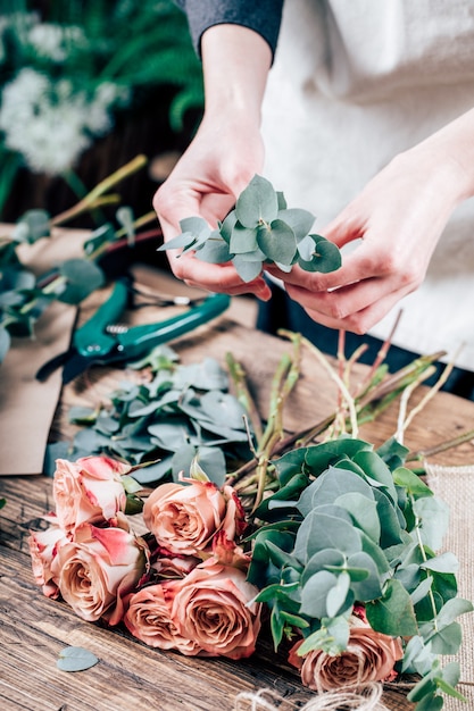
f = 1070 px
- Could you tell me the width of the pruning shears in cm?
- 6.4 cm
- Depth estimate for the pruning shears, please. Answer in cm.
- 92.7 cm
- If I'm looking through this camera, how far away is the bouquet of roses at (150, 563) in cm?
- 68.1 cm
